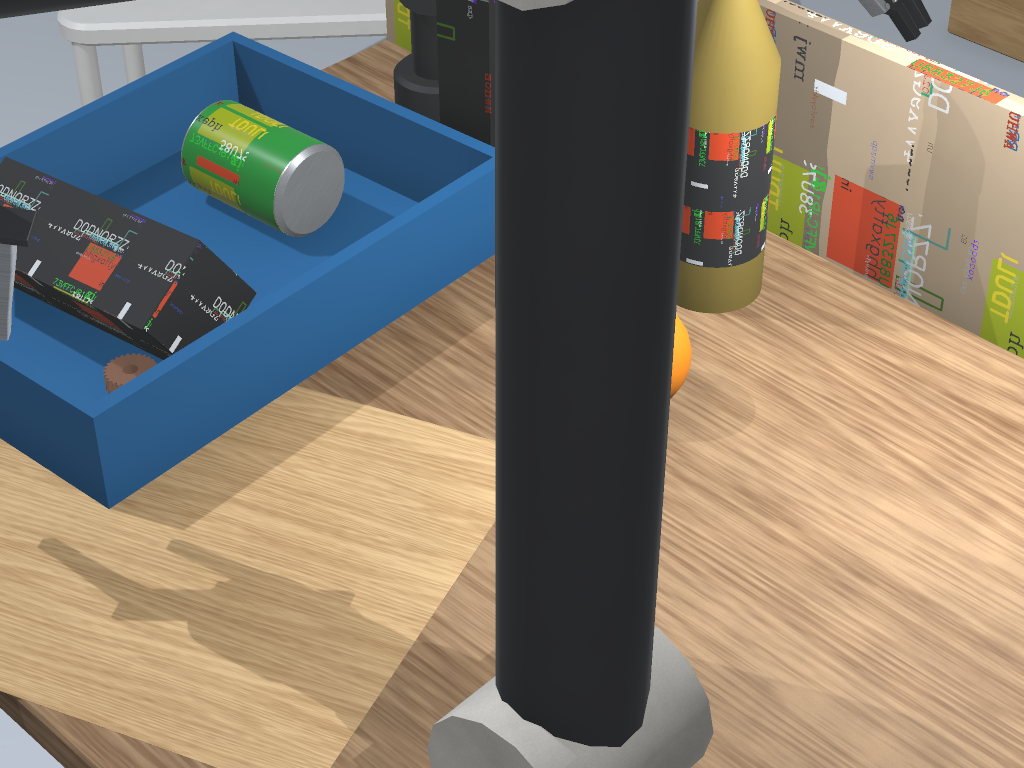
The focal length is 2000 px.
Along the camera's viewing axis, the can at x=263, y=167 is 1.48 m out.
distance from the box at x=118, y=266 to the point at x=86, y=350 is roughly 0.10 m
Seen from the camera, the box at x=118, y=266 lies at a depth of 1.32 m.
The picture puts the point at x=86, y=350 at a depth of 1.40 m.
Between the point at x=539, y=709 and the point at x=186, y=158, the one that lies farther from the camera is the point at x=186, y=158.
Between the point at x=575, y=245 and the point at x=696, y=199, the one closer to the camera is the point at x=575, y=245.
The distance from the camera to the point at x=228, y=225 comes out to 1.53 m.
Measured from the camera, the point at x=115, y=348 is 1.41 m away.
